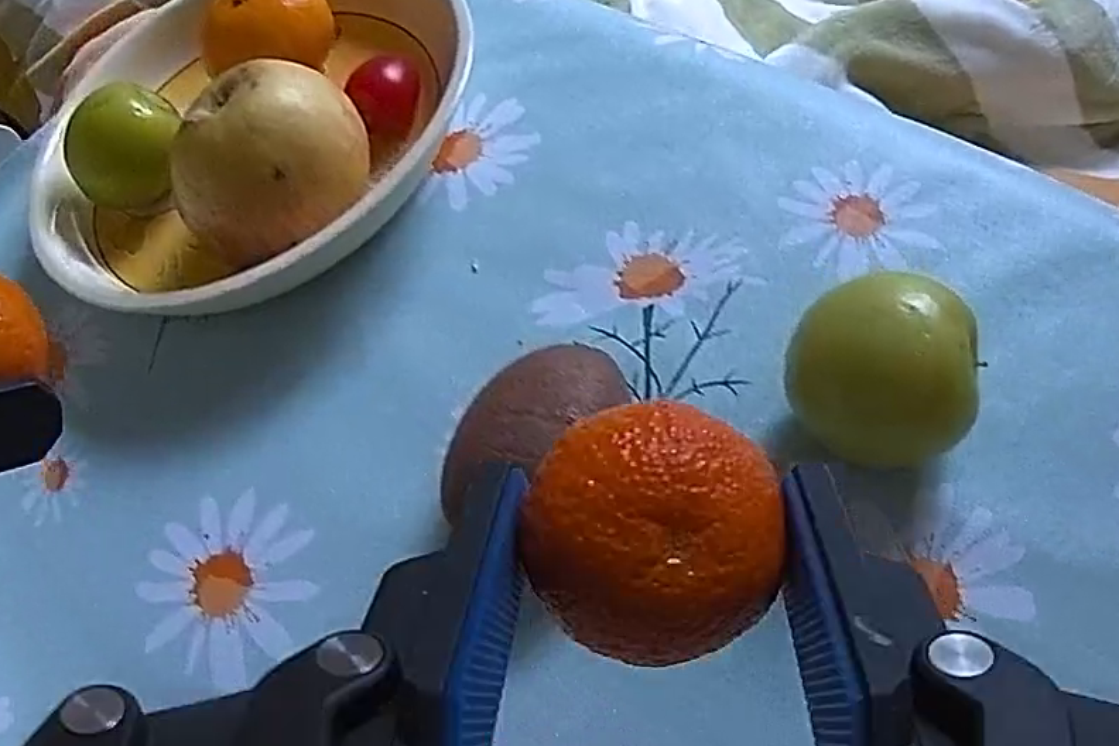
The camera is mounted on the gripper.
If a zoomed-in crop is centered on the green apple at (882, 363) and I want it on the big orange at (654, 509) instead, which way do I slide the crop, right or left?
Left.
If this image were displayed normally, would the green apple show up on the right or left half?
Right.
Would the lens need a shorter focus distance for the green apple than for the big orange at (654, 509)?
No.
